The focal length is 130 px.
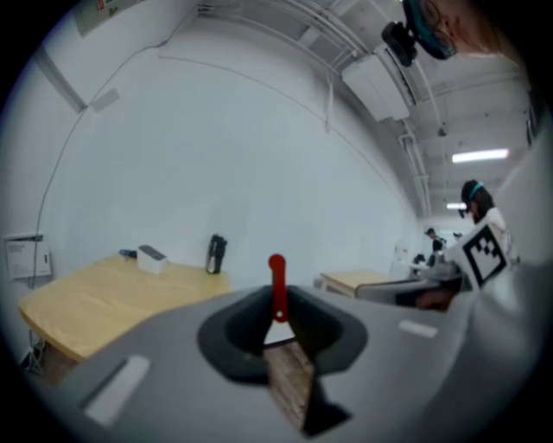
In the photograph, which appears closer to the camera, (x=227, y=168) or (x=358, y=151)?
(x=227, y=168)

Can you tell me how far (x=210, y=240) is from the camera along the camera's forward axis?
66.0cm

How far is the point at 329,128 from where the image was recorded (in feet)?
3.568

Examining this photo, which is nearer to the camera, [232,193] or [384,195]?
[232,193]

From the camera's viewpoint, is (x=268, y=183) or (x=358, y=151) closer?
(x=268, y=183)

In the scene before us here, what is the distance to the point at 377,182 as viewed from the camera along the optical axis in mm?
1618

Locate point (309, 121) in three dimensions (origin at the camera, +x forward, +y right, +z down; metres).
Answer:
(0.980, 0.287, -0.899)

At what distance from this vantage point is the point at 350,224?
1.248 metres

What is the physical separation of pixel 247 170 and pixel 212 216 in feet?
1.130

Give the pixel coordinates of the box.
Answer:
(151,259)

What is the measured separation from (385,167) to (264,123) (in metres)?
2.348

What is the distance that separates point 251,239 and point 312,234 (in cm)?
48.3

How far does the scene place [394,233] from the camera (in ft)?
6.899

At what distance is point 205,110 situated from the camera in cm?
59.6

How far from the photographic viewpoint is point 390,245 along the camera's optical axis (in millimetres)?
1983

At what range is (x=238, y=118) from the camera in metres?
0.699

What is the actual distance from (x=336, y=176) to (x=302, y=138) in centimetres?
47.1

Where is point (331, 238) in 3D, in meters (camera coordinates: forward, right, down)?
(1.106, 0.478, 0.146)
